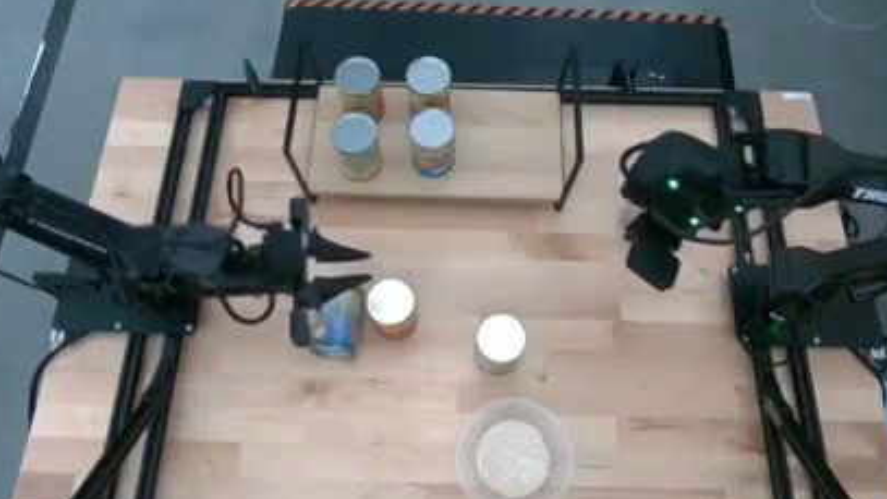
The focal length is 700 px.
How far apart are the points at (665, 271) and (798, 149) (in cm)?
19.8
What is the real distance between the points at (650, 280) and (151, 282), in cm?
58.0
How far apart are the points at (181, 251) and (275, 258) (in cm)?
9.9
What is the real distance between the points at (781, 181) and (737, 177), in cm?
4.3
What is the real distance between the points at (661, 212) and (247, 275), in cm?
49.0
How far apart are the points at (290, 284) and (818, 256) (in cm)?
66.9
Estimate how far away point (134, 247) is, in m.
0.803
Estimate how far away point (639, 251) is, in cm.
79.5
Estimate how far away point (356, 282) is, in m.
0.847
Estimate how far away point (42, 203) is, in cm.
75.4
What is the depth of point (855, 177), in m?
0.675
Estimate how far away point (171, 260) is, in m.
0.803
